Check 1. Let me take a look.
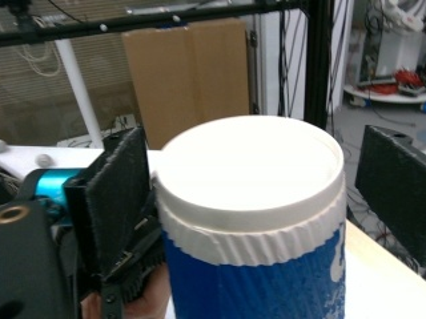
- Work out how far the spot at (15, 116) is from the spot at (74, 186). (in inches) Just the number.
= 101
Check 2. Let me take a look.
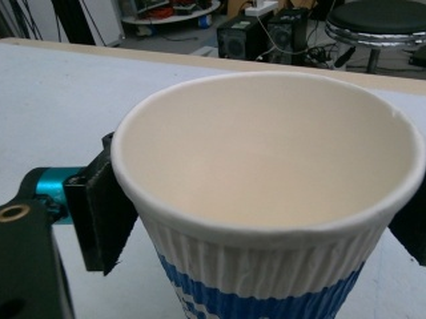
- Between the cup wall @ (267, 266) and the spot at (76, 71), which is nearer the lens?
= cup wall @ (267, 266)
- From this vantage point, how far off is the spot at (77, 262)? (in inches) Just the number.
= 6
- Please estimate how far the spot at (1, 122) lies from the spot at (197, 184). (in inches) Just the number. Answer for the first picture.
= 103
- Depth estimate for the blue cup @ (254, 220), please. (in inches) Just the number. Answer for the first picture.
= 3
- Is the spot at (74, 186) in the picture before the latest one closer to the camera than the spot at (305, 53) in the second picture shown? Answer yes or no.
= yes
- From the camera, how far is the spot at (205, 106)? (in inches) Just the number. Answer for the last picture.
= 4
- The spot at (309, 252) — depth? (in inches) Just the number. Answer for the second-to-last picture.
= 3
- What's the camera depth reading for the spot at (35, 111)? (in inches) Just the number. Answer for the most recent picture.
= 12
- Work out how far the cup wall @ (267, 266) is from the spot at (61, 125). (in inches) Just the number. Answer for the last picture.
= 11
